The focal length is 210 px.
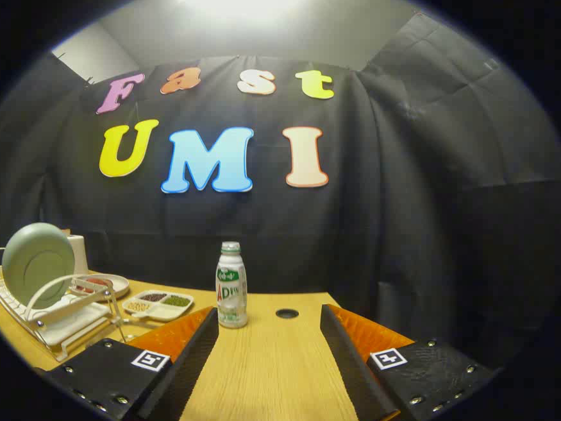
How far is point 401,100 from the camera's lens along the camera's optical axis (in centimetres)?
69.5

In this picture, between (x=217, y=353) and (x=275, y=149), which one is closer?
(x=217, y=353)

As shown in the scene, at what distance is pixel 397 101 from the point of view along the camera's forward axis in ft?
2.357

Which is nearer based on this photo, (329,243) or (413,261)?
(413,261)

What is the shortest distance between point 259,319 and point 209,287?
0.334 meters

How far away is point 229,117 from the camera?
0.759 m

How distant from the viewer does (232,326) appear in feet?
1.122

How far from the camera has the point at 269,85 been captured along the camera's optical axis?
822mm

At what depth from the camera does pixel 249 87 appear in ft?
2.629

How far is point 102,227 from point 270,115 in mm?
862

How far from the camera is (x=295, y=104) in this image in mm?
822

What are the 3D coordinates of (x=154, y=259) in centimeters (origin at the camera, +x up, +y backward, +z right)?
(-19.5, -64.3, -45.8)

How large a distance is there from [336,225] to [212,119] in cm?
68.4

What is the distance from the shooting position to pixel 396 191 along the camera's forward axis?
27.98 inches

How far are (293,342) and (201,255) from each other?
490 millimetres

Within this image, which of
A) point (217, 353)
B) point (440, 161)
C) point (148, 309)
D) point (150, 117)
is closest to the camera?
point (217, 353)

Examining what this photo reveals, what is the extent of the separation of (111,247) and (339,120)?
1121mm

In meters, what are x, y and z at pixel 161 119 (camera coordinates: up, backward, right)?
(0.462, -0.711, -0.498)

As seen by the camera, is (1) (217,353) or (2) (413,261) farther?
(2) (413,261)

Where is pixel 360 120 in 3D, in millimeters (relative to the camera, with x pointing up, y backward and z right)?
(476, -827, 364)

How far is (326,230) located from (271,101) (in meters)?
0.669

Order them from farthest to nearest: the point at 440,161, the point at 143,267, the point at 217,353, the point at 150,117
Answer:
the point at 150,117, the point at 143,267, the point at 440,161, the point at 217,353

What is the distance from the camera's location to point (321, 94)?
0.856m
